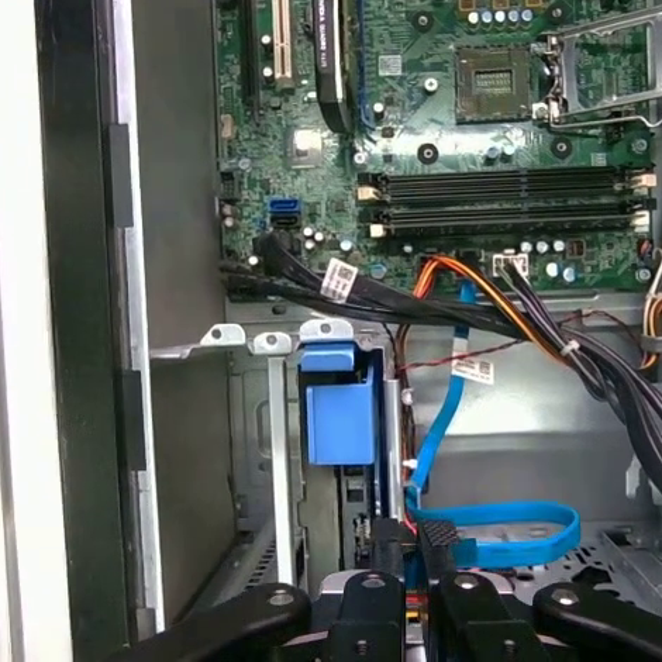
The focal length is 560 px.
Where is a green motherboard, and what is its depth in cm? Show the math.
Position in the image: (397, 154)
Edge pixels: (220, 138), (651, 138)
Apparent size = 651 − 220 = 431 px
Physical size ≈ 24.5 cm
Depth = focal length × physical size ÷ apparent size = 560 × 24.5 ÷ 431 = 31.8 cm
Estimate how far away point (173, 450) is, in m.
0.24
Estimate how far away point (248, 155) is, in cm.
32.2
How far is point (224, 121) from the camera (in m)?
0.32
